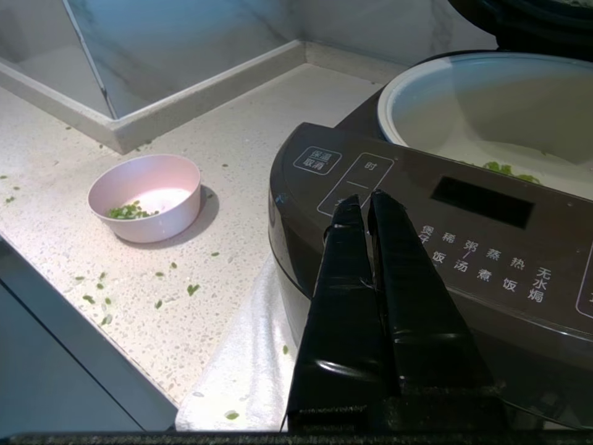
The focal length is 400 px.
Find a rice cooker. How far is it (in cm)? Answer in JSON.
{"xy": [551, 156], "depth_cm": 40.6}
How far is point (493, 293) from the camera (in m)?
0.145
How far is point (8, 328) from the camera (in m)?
0.562
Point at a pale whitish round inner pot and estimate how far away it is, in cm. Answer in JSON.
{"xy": [589, 127], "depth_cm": 37.0}
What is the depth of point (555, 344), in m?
0.132
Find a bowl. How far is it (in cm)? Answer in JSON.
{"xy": [155, 180], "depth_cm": 48.8}
